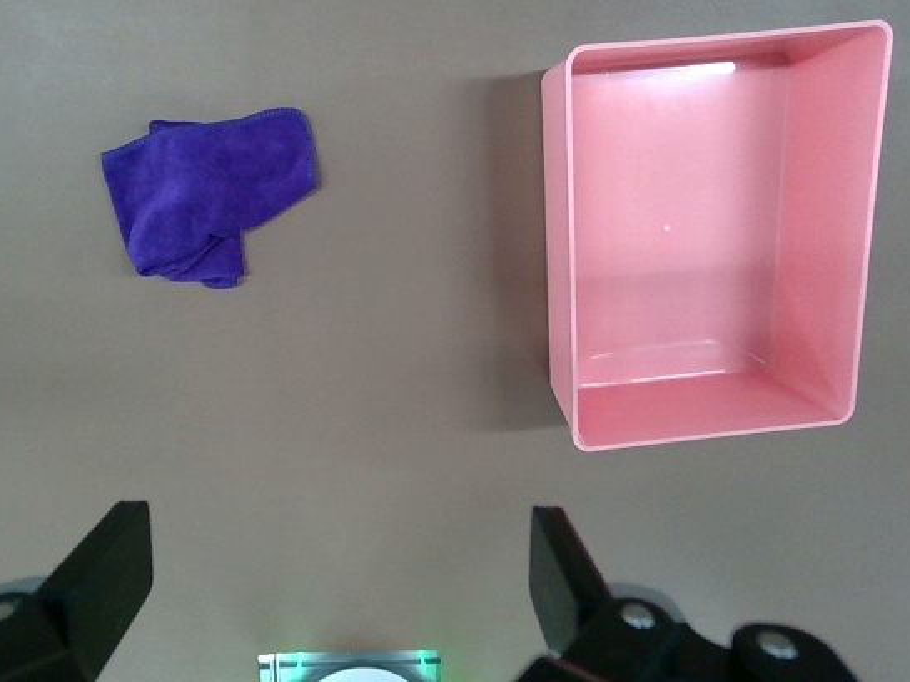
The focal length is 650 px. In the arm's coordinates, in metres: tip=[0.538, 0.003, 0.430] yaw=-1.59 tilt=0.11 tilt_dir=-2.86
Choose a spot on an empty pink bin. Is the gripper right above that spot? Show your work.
Empty pink bin: at (561, 246)
Spot straight below the gripper: (357, 244)
Offset right in the image ~ 0.167 m
Offset up in the image ~ 0.006 m
Image right, in the arm's axes = (cos(yaw), sin(yaw)) = (cos(-1.59), sin(-1.59)) = (-0.019, -1.000)
Image up, in the arm's axes = (-sin(yaw), cos(yaw)) = (1.000, -0.019)
Move = offset right * image right + offset up * image up = 0.167 * (-0.019, -1.000) + 0.006 * (1.000, -0.019) = (0.003, -0.167) m
New position = tip + move = (0.538, 0.003) + (0.003, -0.167) = (0.541, -0.164) m
Length of the move = sqrt(0.003**2 + (-0.167)**2) = 0.167 m
Lined up (within 0.02 m)? 0.167 >= 0.02, so no
